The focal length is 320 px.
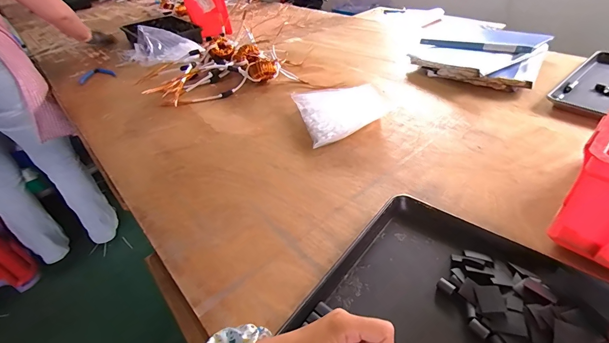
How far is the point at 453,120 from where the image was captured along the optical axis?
718 millimetres

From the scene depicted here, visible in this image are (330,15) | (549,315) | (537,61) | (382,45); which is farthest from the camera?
(330,15)

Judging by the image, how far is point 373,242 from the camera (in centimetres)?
46.8

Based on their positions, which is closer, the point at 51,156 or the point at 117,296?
the point at 51,156

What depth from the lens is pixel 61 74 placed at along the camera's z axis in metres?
1.213

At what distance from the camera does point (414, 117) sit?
2.422 feet

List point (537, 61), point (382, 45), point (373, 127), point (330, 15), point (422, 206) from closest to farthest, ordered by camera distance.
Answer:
point (422, 206) < point (373, 127) < point (537, 61) < point (382, 45) < point (330, 15)

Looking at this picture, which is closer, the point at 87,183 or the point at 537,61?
the point at 537,61

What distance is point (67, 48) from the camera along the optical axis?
4.593 feet

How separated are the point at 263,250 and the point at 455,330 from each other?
0.268 m

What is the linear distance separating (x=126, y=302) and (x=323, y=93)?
4.057 feet

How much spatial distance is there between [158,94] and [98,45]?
0.723m

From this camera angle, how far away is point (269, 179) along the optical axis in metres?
0.605

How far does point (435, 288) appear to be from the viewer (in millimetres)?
406

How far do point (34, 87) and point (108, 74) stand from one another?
215 mm

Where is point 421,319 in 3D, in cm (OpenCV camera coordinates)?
(14.0, 17.8, 38.0)

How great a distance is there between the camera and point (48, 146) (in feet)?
3.710

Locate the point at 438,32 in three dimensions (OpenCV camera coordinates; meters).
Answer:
(0.617, -0.637, 1.455)

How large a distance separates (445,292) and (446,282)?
0.54 inches

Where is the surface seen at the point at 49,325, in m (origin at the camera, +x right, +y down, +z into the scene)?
(-1.007, 0.610, 1.251)

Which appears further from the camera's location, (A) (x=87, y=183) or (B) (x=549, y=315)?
(A) (x=87, y=183)

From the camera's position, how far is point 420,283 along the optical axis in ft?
1.354

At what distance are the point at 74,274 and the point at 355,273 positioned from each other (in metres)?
1.432
